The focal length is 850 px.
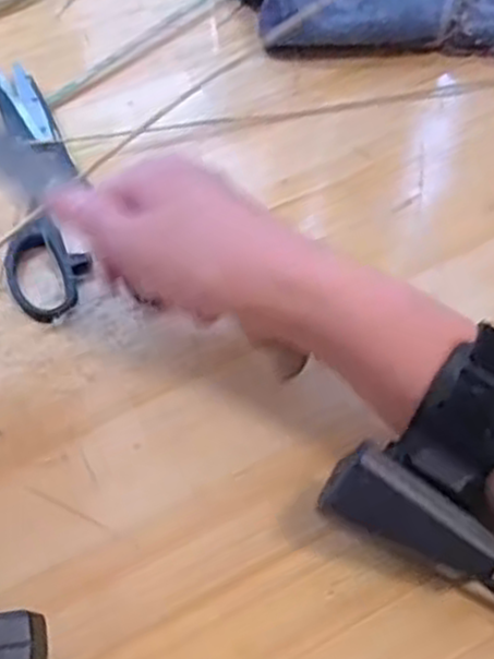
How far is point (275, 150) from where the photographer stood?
51.0cm

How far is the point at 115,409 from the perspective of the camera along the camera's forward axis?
1.315ft

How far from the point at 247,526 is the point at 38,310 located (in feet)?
0.511

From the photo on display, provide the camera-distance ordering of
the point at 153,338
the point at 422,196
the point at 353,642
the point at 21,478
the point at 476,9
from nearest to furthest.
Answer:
the point at 353,642
the point at 21,478
the point at 153,338
the point at 422,196
the point at 476,9

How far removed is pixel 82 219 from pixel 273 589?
18.2 centimetres

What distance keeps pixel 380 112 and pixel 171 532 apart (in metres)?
0.297

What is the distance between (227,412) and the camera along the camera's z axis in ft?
1.295

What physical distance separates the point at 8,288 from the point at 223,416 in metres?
0.136

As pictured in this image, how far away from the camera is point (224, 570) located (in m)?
0.353

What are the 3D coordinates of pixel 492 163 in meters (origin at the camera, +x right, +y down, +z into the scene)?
(0.142, -0.095, 0.507)

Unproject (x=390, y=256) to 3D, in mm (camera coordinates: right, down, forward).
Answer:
(77, -38, 463)

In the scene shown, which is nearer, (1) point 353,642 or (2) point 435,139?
(1) point 353,642

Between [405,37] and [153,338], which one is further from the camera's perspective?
[405,37]

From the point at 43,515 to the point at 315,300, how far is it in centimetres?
15.3

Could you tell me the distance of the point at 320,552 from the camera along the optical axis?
353 mm

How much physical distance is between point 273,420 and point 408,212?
0.523 ft

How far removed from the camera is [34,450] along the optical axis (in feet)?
1.271

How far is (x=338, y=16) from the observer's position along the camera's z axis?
55.1 centimetres

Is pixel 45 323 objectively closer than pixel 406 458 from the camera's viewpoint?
No

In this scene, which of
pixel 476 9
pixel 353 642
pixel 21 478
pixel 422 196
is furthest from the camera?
pixel 476 9

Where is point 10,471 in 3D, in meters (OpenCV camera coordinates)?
(-0.107, 0.064, 0.379)

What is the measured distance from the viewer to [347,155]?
19.99 inches

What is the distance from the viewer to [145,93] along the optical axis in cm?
54.4
